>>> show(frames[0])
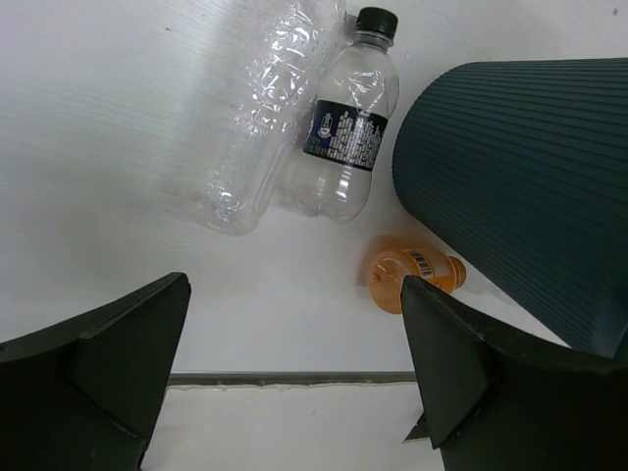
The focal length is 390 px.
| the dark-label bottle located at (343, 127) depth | 275 millimeters |
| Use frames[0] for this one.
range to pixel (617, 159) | 185 millimeters |
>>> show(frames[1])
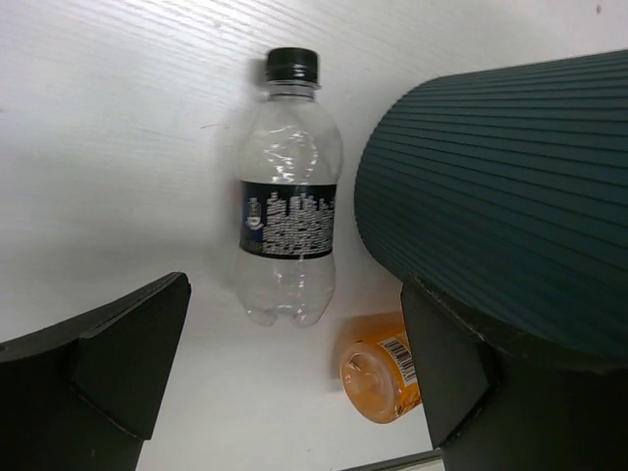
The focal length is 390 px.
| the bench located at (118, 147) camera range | 209 millimeters |
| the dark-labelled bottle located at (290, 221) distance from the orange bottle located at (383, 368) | 149 millimeters |
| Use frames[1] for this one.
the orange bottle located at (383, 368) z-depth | 286 millimeters |
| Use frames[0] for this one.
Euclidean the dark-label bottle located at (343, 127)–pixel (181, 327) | 189 millimeters |
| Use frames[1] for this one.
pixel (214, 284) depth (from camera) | 262 millimeters |
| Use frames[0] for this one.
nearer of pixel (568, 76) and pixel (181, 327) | pixel (181, 327) |
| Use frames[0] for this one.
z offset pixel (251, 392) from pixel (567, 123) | 219 millimeters |
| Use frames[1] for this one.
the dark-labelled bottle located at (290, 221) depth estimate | 204 millimeters |
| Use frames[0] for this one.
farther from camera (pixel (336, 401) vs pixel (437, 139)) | pixel (336, 401) |
